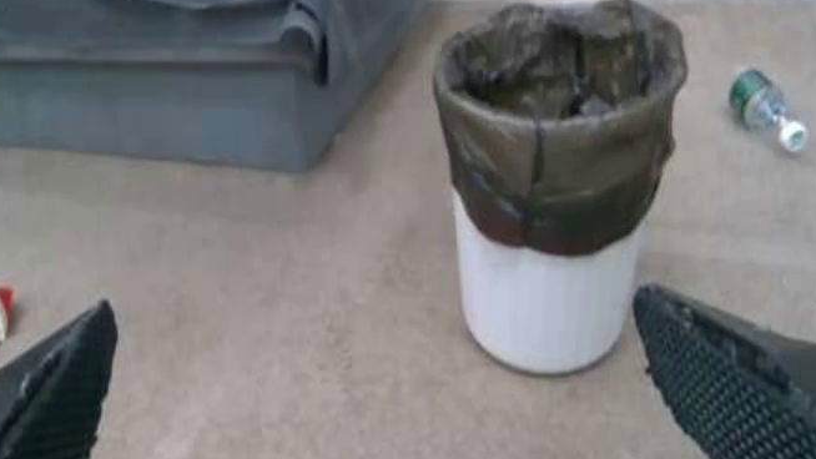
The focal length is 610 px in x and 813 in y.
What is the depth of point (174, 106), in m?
1.199
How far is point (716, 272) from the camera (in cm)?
76.7
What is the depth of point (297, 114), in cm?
110.6
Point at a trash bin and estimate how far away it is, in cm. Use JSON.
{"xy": [557, 97], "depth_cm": 76.3}
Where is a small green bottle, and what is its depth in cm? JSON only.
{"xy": [756, 101], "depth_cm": 97.6}
